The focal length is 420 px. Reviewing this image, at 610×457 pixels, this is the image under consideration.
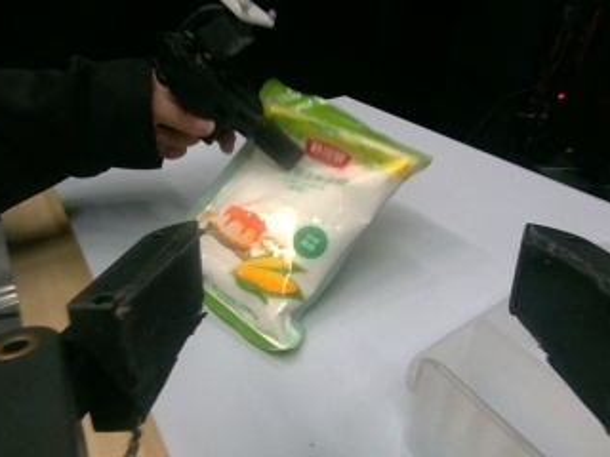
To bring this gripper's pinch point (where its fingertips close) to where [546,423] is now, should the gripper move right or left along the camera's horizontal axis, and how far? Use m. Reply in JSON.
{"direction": "right", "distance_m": 0.112}

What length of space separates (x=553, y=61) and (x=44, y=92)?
1.927 metres

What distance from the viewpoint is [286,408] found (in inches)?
9.88

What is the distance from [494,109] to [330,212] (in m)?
1.392

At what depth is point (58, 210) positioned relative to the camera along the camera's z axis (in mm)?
454

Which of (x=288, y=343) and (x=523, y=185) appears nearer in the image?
(x=288, y=343)

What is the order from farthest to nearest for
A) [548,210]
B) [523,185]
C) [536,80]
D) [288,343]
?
[536,80], [523,185], [548,210], [288,343]

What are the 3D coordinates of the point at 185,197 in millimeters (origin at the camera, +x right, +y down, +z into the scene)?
(-132, -35, 466)

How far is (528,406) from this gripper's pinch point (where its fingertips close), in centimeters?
17.2

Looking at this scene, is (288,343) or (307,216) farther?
(307,216)

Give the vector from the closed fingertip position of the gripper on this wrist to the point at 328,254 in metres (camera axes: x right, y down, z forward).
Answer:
(0.006, 0.013, 0.198)

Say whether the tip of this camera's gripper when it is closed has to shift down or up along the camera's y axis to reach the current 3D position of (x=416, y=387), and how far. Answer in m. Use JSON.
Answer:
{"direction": "down", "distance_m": 0.066}

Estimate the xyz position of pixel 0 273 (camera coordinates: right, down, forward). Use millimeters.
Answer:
(-962, 142, 1328)

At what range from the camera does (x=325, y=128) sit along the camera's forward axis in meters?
0.336

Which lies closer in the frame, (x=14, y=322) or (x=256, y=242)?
(x=256, y=242)

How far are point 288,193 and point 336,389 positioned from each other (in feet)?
0.508

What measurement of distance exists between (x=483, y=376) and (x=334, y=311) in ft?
0.383

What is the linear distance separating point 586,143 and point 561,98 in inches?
10.55

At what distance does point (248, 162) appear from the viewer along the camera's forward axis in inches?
14.36

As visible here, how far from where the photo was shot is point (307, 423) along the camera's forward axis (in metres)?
0.242

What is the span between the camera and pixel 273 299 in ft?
0.974

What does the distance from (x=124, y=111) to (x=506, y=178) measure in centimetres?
42.6

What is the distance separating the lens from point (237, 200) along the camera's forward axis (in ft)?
1.144

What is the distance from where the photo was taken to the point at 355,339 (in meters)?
0.294

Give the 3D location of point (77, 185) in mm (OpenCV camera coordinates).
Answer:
(-265, -50, 487)

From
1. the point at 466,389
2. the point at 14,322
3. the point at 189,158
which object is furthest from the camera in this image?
the point at 14,322

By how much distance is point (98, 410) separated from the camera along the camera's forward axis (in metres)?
0.067
